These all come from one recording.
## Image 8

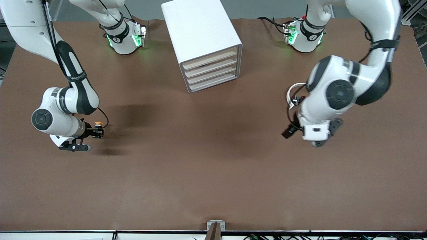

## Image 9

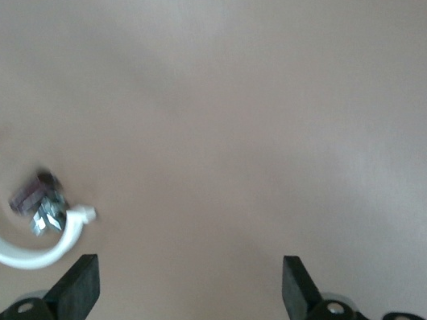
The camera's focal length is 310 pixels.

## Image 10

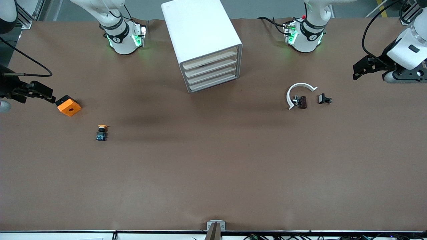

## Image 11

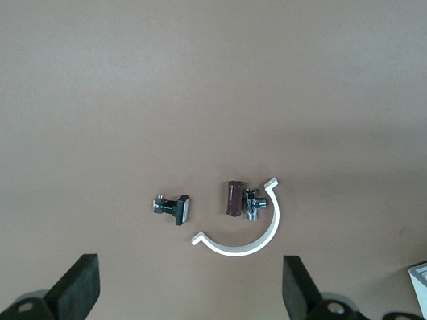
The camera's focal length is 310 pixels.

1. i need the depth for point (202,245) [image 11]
0.61 metres.
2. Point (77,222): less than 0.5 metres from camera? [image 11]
Nope.
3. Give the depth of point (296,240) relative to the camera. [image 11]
0.61 metres.
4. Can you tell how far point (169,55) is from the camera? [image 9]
0.36 metres.
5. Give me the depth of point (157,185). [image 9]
0.40 metres.
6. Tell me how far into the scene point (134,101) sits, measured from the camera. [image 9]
0.38 metres.
